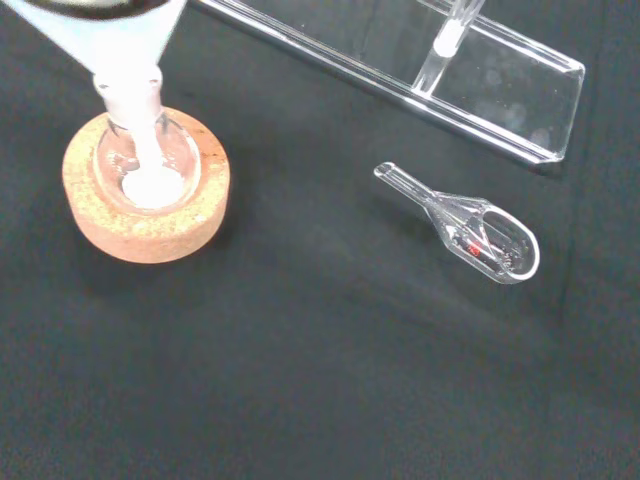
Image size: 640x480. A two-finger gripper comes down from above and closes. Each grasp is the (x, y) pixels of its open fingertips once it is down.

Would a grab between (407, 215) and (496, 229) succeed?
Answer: No

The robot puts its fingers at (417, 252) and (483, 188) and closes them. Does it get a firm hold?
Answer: Yes

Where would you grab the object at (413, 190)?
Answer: [[436, 259], [467, 188]]

